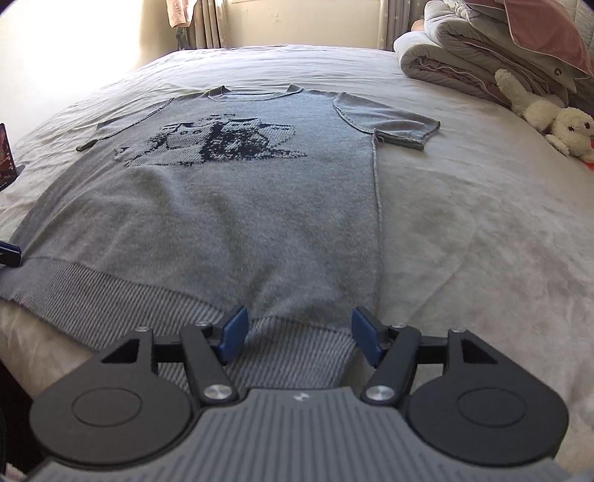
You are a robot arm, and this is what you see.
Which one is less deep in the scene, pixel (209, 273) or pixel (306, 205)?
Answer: pixel (209, 273)
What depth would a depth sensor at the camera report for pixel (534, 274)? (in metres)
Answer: 0.178
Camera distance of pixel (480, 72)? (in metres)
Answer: 0.564
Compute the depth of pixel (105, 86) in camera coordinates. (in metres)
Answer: 0.956
